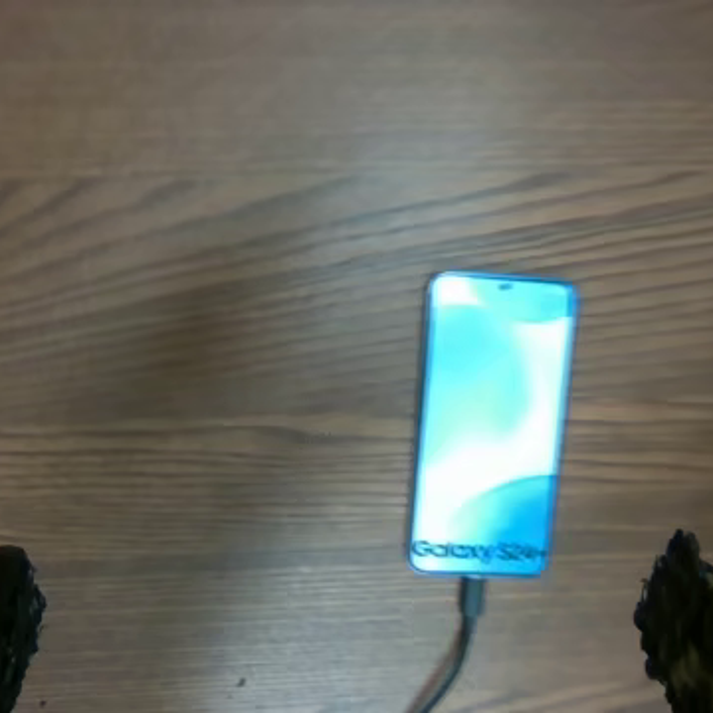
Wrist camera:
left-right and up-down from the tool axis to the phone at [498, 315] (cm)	7.4 to the right; 5.2 down
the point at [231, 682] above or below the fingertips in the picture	below
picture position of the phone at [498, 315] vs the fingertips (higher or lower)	higher
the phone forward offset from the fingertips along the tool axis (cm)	23.1
